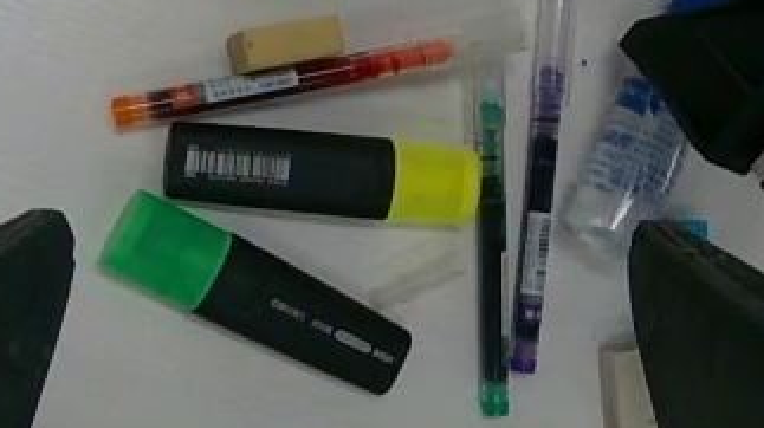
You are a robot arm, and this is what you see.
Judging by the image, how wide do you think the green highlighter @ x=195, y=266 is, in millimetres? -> 25 mm.
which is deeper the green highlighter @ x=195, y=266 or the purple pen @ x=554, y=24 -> The purple pen.
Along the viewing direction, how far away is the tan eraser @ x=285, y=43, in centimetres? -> 28.6 cm.
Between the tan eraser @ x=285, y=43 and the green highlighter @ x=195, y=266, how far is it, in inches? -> 2.9 in.
